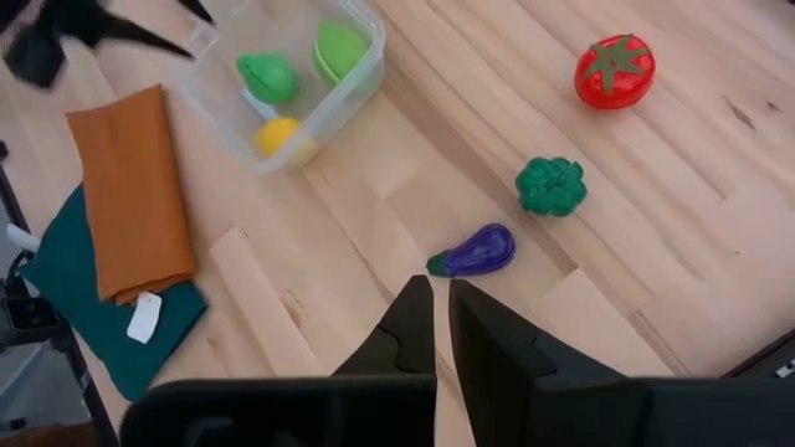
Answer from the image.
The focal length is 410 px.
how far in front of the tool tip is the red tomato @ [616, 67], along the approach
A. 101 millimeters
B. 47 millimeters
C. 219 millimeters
C.
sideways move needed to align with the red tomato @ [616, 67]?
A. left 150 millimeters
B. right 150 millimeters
B.
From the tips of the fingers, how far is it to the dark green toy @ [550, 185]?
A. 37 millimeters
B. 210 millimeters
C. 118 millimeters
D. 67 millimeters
B.
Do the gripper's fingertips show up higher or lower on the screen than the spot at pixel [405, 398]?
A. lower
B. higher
B.
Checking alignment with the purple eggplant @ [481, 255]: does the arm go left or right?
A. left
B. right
B.
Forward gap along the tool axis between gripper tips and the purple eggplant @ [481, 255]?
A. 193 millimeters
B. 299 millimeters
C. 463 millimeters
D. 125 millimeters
A.
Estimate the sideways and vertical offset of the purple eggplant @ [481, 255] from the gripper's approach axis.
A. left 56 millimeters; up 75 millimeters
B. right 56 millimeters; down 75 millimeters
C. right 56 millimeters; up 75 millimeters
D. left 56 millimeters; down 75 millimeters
B.
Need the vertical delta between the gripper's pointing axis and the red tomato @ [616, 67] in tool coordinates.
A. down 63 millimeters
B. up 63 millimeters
B.
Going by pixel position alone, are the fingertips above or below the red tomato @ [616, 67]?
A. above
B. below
B.
